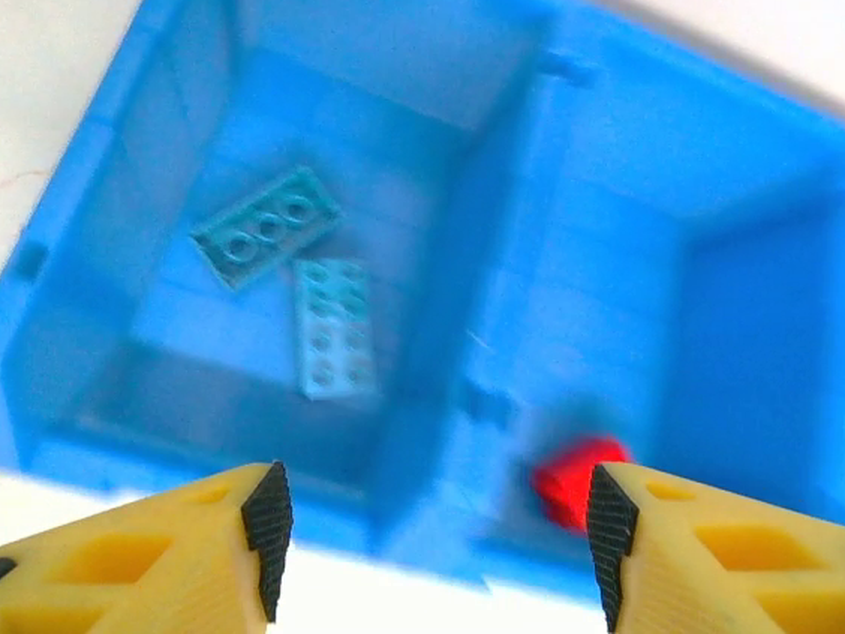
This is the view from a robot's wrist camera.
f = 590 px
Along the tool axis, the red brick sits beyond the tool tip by 14.3 centimeters.
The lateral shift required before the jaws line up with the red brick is 6.6 centimeters to the right.
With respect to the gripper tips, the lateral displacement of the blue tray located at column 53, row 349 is 12.6 centimeters to the left.
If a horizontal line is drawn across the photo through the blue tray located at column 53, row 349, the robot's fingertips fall below it.
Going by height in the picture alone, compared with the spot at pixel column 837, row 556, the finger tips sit higher.
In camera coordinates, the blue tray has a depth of 19.3 centimeters.
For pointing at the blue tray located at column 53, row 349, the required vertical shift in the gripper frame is down.
